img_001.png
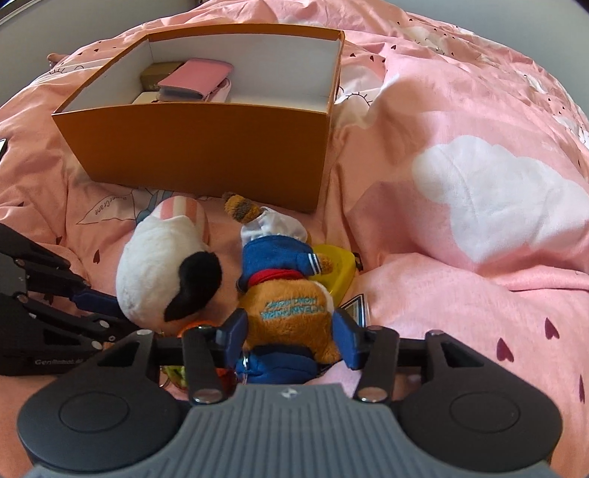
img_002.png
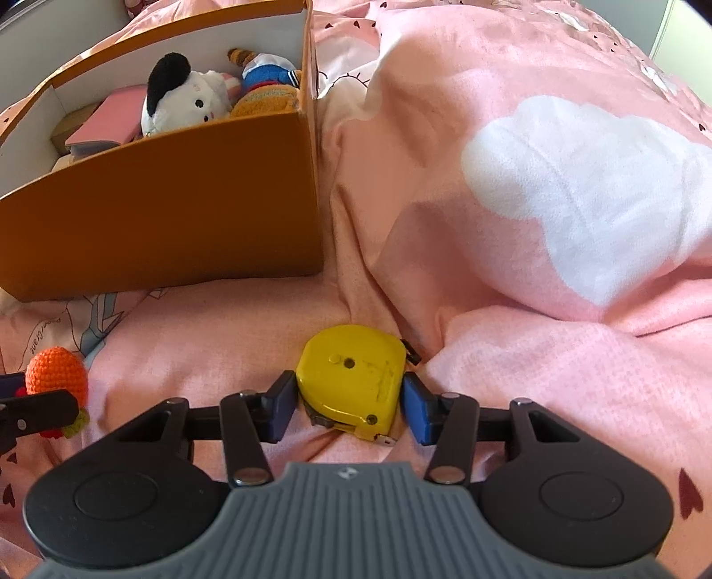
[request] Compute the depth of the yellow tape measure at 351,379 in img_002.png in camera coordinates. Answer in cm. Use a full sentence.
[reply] The camera sees the yellow tape measure at 351,379 in img_002.png at a depth of 13.8 centimeters.
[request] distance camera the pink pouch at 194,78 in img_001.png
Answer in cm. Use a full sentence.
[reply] The distance between the camera and the pink pouch at 194,78 in img_001.png comes out to 30.4 centimeters.
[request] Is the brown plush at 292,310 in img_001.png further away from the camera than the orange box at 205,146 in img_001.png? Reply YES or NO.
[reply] NO.
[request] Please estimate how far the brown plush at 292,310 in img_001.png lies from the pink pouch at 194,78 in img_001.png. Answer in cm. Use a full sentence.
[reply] Going straight from the brown plush at 292,310 in img_001.png to the pink pouch at 194,78 in img_001.png covers 32.1 centimeters.
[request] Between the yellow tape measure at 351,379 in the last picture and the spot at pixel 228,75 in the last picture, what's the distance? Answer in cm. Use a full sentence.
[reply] As the crow flies, the yellow tape measure at 351,379 in the last picture to the spot at pixel 228,75 in the last picture is 28.1 centimeters.
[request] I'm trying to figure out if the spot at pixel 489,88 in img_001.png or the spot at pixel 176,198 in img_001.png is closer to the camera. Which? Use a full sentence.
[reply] The spot at pixel 489,88 in img_001.png and the spot at pixel 176,198 in img_001.png differ in depth, and the closer of them is the spot at pixel 176,198 in img_001.png.
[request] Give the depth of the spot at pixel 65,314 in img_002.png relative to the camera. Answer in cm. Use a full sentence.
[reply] The depth of the spot at pixel 65,314 in img_002.png is 19.5 centimeters.
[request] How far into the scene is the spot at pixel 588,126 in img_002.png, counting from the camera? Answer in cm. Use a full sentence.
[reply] The spot at pixel 588,126 in img_002.png has a depth from the camera of 11.4 centimeters.
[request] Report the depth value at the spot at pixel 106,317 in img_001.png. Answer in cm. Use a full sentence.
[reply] Looking through the camera, the spot at pixel 106,317 in img_001.png is about 15.6 centimeters away.
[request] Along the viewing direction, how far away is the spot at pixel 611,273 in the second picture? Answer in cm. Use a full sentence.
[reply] From where the picture was taken, the spot at pixel 611,273 in the second picture is about 11.2 centimeters away.
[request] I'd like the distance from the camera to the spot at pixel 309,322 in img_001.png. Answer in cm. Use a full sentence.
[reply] The spot at pixel 309,322 in img_001.png is at a depth of 13.8 centimeters.
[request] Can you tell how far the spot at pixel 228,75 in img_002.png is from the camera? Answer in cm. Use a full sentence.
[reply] Along the camera's viewing axis, the spot at pixel 228,75 in img_002.png is 23.8 centimeters out.
